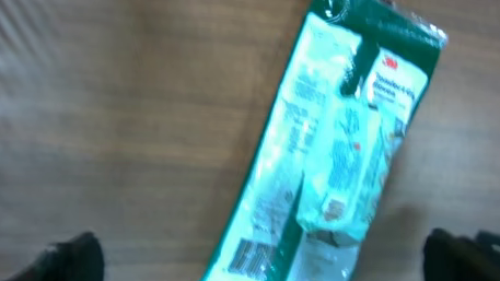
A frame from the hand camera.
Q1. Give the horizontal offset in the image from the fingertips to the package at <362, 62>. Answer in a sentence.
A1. With respect to the gripper tips, the lateral displacement of the package at <362, 62> is 7.9 cm right.

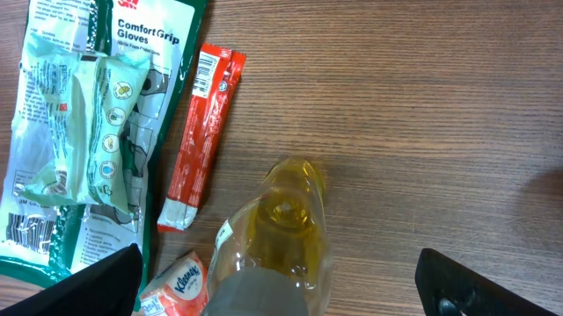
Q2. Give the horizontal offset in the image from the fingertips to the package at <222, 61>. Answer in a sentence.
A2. With respect to the gripper tips, the lateral displacement of the package at <222, 61> is 4.3 cm left.

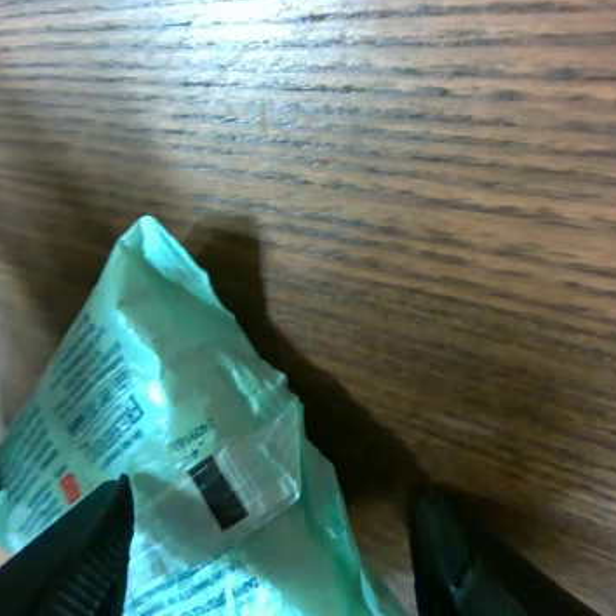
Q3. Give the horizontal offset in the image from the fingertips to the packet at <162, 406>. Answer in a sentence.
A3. With respect to the gripper tips, the lateral displacement of the packet at <162, 406> is 1.7 cm left.

